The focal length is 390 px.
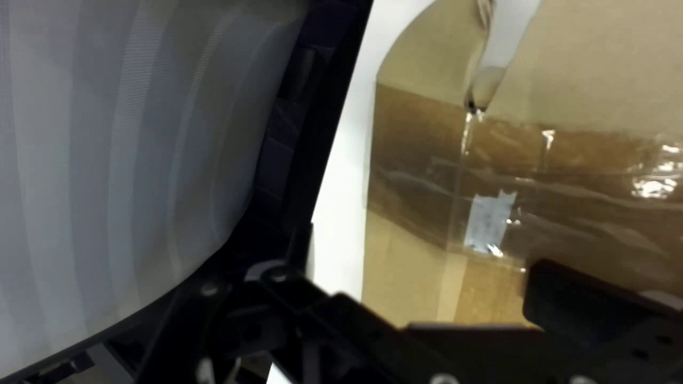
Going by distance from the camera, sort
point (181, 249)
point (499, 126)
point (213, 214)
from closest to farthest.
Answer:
point (499, 126), point (181, 249), point (213, 214)

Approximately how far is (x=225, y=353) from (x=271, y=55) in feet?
1.212

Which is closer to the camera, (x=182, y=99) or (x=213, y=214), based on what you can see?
(x=182, y=99)

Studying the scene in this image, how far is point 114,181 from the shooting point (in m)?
0.344

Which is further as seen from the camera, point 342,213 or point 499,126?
point 342,213

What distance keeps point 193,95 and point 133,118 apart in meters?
0.057

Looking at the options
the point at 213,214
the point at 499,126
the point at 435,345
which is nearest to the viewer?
the point at 435,345

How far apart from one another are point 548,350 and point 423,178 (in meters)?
0.104

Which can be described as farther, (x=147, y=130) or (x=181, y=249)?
(x=181, y=249)

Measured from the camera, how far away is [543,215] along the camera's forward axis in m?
0.155

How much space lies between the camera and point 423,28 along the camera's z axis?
165 mm

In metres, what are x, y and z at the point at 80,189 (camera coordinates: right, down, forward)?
(-0.218, -0.004, 0.324)

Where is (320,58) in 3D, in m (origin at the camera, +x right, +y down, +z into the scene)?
(-0.036, -0.210, 0.610)

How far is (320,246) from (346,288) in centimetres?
3.3

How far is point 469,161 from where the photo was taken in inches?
6.49

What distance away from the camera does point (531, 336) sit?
9.3cm

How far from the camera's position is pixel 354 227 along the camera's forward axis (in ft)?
0.754

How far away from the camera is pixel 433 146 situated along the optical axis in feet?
0.573

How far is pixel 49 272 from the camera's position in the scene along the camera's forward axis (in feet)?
1.156

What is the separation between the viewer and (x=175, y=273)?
48.7cm

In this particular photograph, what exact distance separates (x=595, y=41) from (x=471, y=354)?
11.3 cm

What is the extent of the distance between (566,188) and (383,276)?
107 mm

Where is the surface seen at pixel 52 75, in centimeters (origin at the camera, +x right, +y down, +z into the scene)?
(-18.9, -7.7, 25.4)
